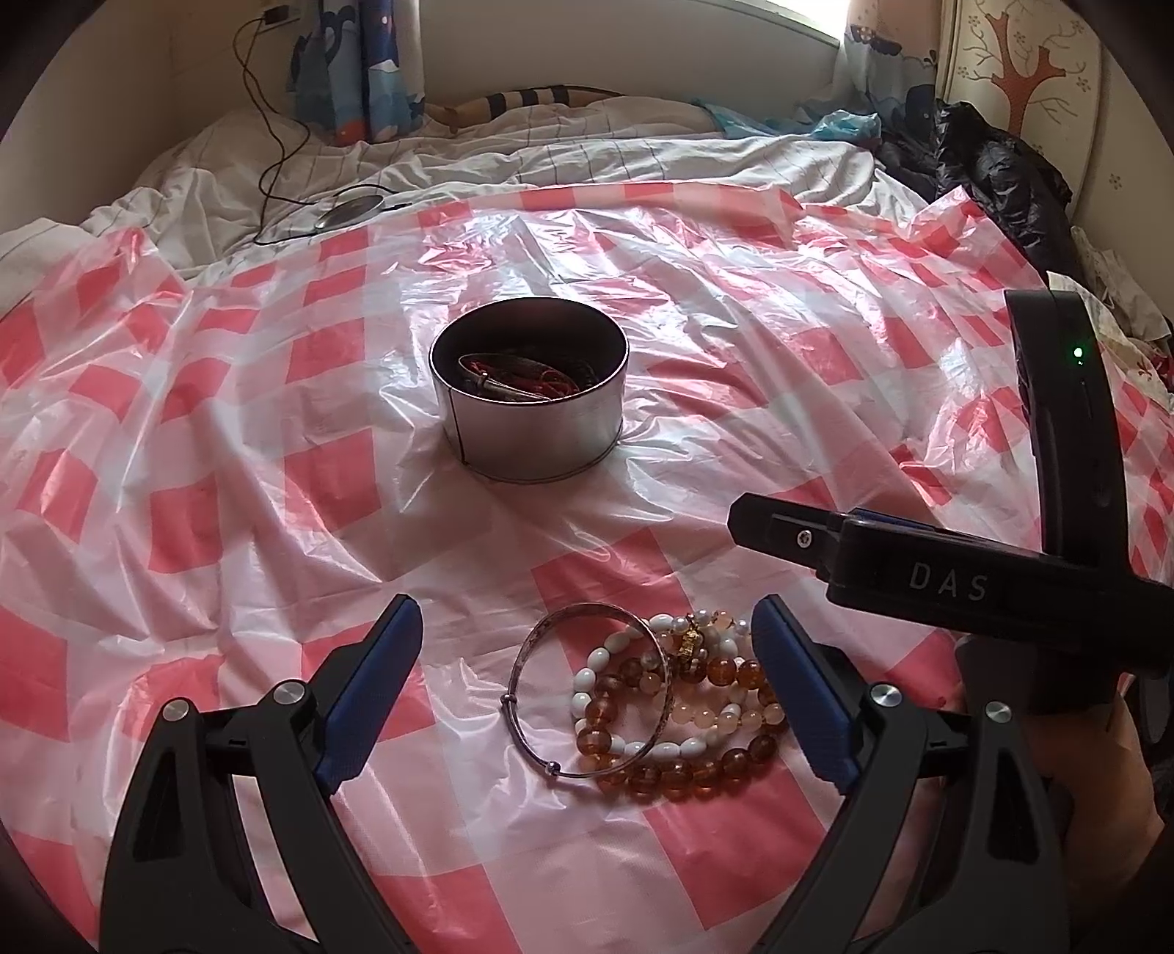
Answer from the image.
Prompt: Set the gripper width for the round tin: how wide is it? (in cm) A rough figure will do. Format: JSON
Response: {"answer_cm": 9}

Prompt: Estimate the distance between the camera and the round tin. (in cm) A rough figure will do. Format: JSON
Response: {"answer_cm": 20}

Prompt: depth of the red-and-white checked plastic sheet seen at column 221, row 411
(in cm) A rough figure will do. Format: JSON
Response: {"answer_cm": 22}

